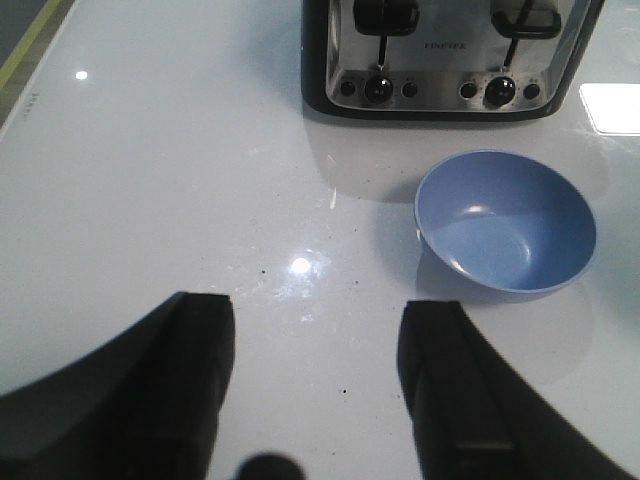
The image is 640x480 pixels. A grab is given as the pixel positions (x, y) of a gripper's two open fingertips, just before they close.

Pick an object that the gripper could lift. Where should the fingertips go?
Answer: [[516, 250], [615, 273]]

